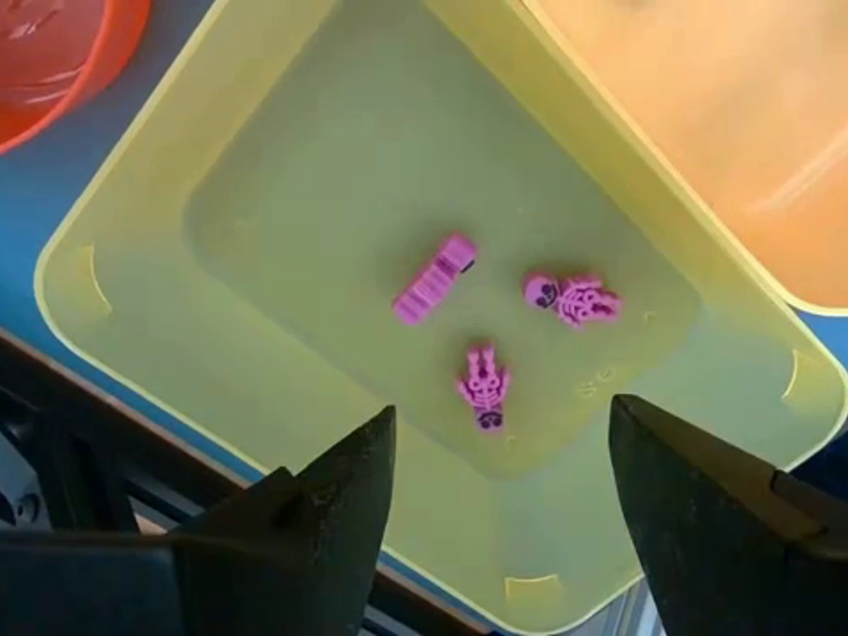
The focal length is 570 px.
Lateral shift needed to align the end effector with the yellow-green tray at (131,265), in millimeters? Left by 99 millimeters
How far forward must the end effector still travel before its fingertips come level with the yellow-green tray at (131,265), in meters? 0.065 meters
